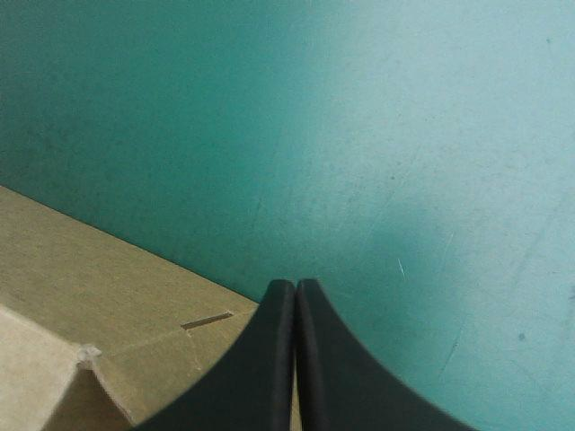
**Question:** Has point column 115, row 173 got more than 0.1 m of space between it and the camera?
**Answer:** yes

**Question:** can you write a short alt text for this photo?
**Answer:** a brown cardboard box sits on a teal surface, with a dark gripper tip poking in from the bottom.

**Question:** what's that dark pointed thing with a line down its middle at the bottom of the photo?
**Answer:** it looks like the tip of the gripper, with its fingers pressed together.

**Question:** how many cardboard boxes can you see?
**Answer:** just one

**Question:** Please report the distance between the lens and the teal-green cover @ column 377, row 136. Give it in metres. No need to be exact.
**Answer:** It's roughly 0.28 m from the lens.

